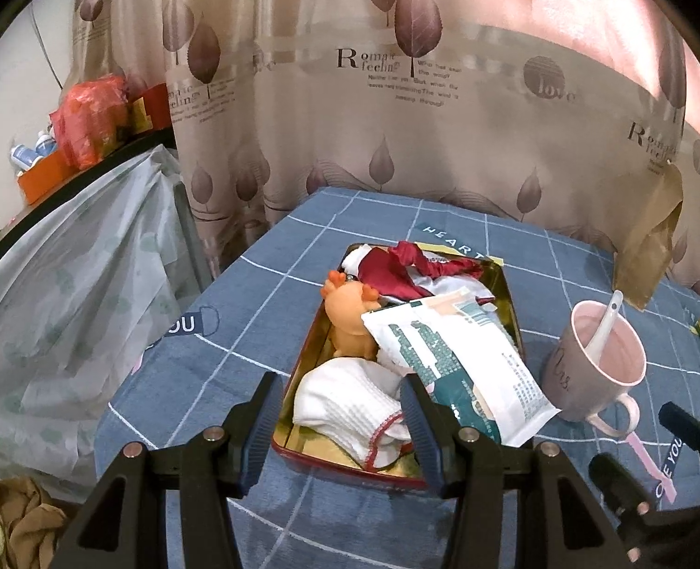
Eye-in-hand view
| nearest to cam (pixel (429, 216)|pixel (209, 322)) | Pixel (209, 322) |
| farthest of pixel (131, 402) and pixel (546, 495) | Pixel (131, 402) |
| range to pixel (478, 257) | 38.5cm |
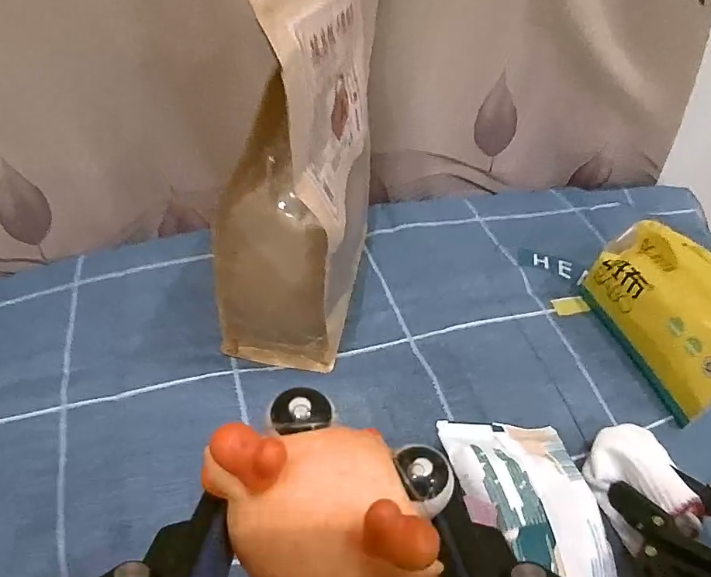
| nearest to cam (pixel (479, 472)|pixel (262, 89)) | Pixel (479, 472) |
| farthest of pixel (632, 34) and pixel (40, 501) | Pixel (632, 34) |
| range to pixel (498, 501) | 20.7cm |
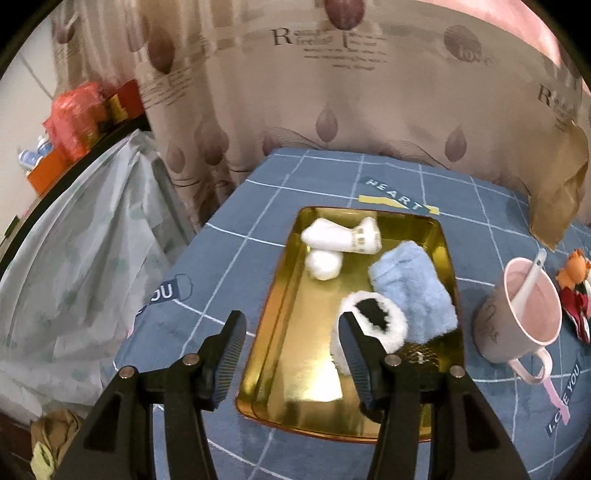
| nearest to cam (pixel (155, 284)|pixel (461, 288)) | Pixel (461, 288) |
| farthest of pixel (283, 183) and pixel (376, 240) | Pixel (283, 183) |
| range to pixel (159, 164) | 55.6cm |
